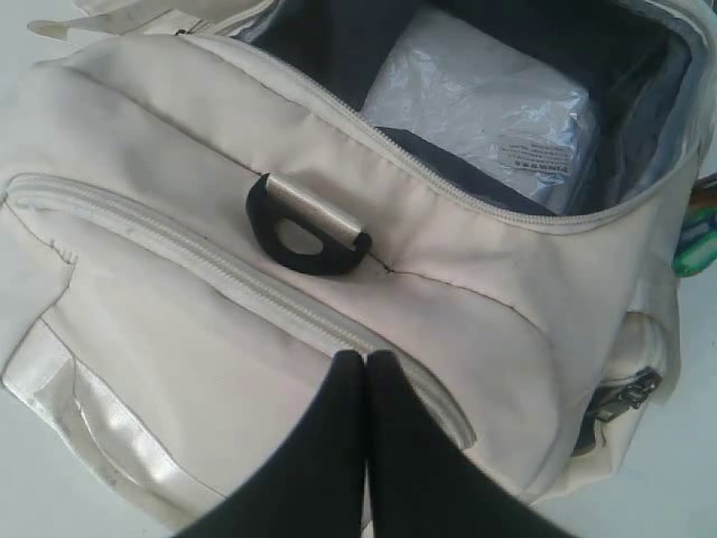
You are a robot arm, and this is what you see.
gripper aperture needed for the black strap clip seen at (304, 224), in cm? 2.7 centimetres
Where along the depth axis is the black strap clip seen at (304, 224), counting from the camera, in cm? 19.8 centimetres
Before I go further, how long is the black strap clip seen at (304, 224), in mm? 46 millimetres
